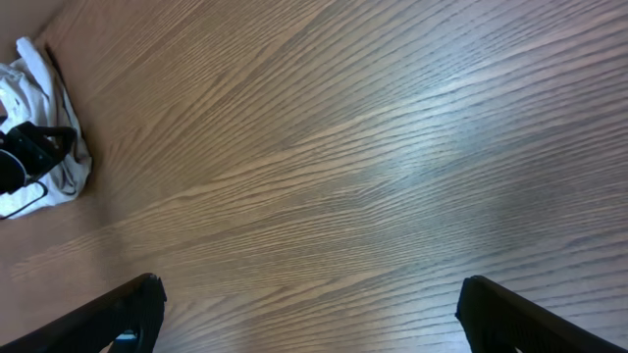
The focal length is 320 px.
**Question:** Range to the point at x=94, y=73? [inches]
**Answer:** Around 20.8 inches

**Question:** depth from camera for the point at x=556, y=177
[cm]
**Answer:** Around 26.1 centimeters

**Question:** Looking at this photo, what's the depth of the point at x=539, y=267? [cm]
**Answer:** Around 27.5 centimeters

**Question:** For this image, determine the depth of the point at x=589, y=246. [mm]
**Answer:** Around 257 millimeters

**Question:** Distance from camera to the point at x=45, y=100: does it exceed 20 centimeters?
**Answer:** Yes

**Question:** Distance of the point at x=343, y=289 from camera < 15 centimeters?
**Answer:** No

